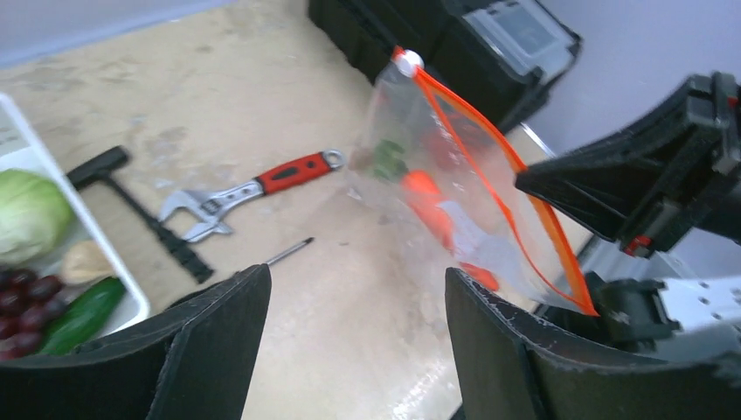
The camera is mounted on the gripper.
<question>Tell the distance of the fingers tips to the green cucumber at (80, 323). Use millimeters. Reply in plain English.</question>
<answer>The Euclidean distance from the gripper fingertips to the green cucumber at (80, 323) is 361 millimeters.</answer>
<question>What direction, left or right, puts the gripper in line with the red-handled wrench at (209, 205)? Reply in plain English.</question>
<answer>For alignment with the red-handled wrench at (209, 205), the direction of travel is left.</answer>
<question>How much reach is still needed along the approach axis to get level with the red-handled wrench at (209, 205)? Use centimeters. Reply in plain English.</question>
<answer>In the gripper's forward direction, the gap from the tips to the red-handled wrench at (209, 205) measures 24.2 centimeters.</answer>
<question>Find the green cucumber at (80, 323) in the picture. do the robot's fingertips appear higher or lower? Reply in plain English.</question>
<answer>The robot's fingertips are higher in the picture.</answer>
